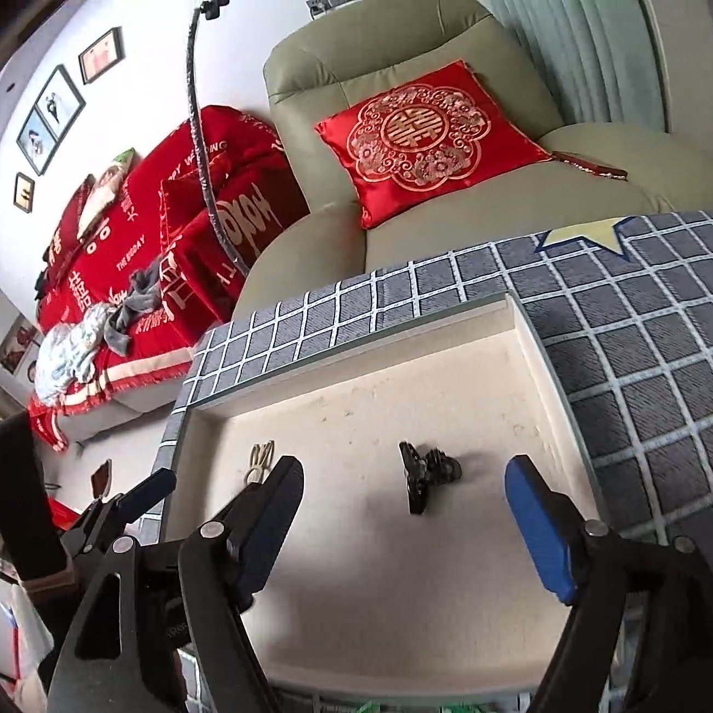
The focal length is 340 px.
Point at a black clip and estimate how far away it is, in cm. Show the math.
Position in the image: (426, 474)
Endpoints: (406, 479), (461, 470)
Span in the image = sqrt((461 - 406)^2 + (479 - 470)^2) = 56 px
Physical span ≈ 3.0 cm
Depth = focal length * physical span / span in the image = 340 * 3.0 / 56 = 18.2 cm
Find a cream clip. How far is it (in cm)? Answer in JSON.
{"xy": [260, 463], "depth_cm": 23.5}
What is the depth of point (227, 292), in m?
0.71
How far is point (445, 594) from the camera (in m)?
0.14
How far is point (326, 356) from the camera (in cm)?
23.2
